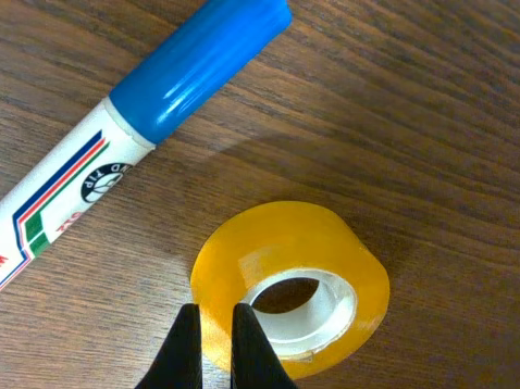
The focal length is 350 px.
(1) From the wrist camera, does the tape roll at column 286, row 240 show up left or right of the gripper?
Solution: Right.
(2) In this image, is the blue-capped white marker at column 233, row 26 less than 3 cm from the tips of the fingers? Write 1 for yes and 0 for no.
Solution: 0
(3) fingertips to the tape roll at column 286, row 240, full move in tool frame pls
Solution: 1.8 cm right; 2.2 cm up; 0.5 cm forward.
